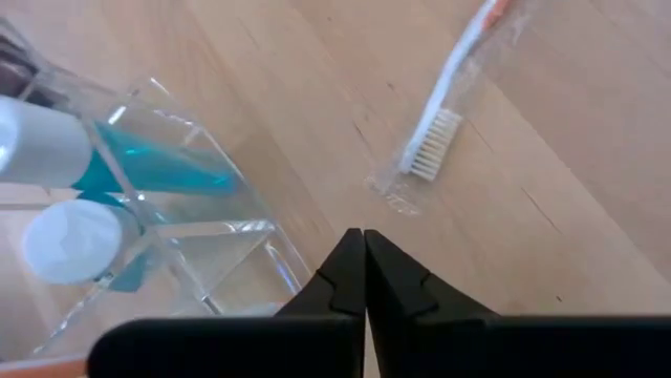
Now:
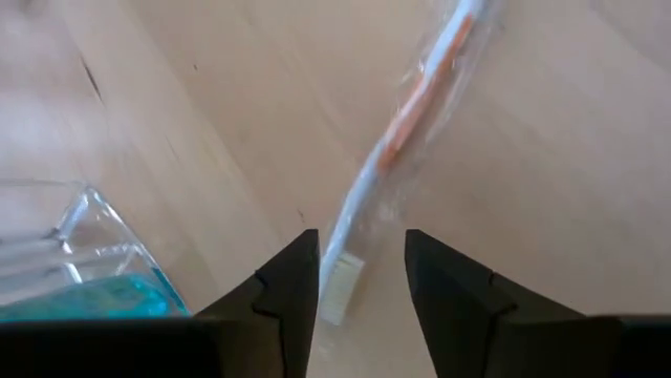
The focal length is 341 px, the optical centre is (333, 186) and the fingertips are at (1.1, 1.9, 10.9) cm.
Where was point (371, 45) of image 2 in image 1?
out of view
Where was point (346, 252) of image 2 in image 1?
[443, 108]
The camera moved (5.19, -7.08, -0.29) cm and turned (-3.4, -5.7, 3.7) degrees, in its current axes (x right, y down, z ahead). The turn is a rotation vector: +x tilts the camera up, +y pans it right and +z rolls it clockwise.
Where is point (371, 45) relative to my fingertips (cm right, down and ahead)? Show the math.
In image 1: out of view, so can't triangulate
Depth by eye ~ 13.2 cm
Right of the camera = (x - centre x) * depth / focal length = (371 - 333) * 13.2 / 341 = 1.5 cm
Down from the camera = (y - centre y) * depth / focal length = (45 - 186) * 13.2 / 341 = -5.5 cm
From the fingertips = (right, down, depth) - fingertips = (1.5, -5.5, 13.2) - (1.1, 1.9, 10.9) = (0.4, -7.4, 2.3) cm
If I closed now, would that point be between the fingertips? no
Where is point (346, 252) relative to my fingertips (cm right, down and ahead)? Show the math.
In image 1: (443, 108)
Lens distortion: small
Without the rotation = (443, 108) rotated by (3.4, 5.7, -3.7) degrees = (478, 74)
Shift in y = 74 - 252 = -178 px
Pixels from centre = 74 - 186 = -112 px
Depth = (focal length * move down - pixels from centre * move ahead) / shift = (341 * (-7.08) - (-112) * (-0.29)) / (-178) = (-2414.28 - 32.48) / (-178) = -2446.76 / (-178) = 13.7 cm
Right of the camera = (x - centre x) * depth / focal length = (346 - 333) * 13.7 / 341 = 0.5 cm
Down from the camera = (y - centre y) * depth / focal length = (252 - 186) * 13.7 / 341 = 2.7 cm
From the fingertips = (right, down, depth) - fingertips = (0.5, 2.7, 13.7) - (1.1, 1.9, 10.9) = (-0.6, 0.8, 2.8) cm
If I closed now, would that point be between the fingertips? no
